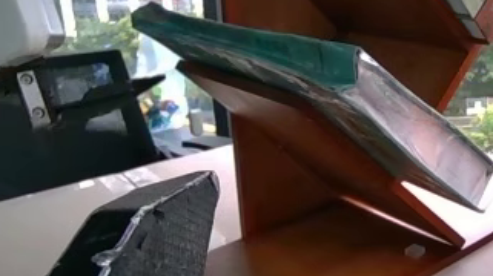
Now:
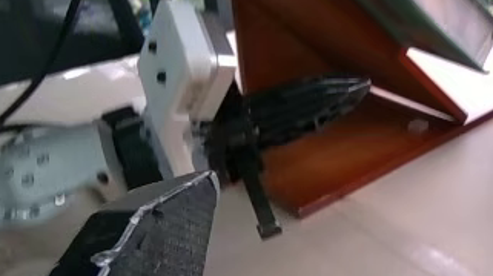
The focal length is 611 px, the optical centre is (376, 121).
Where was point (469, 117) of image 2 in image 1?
[466, 241]
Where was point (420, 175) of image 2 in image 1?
out of view
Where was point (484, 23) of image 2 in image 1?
[478, 164]
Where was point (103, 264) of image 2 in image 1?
on the gripper
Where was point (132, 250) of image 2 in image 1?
on the gripper
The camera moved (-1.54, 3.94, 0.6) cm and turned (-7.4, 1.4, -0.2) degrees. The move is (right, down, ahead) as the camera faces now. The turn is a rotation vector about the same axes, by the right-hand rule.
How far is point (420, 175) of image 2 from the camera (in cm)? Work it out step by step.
Same point in image 1: out of view, so can't triangulate
Estimated depth ≈ 49.9 cm
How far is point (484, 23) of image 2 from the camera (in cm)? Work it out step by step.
Same point in image 1: (478, 164)
Lens distortion: small
Corrected for the turn = (478, 164) rotated by (7.4, -1.4, 0.2) degrees = (463, 85)
Parallax in y = 85 - 23 = 62 px
Pixels from centre = 85 - 121 = -36 px
Depth = (focal length * move down - pixels from centre * move ahead) / parallax = (611 * 3.94 - (-36) * 0.6) / 62 = (2407.34 - (-21.6)) / 62 = 2428.94 / 62 = 39.2 cm
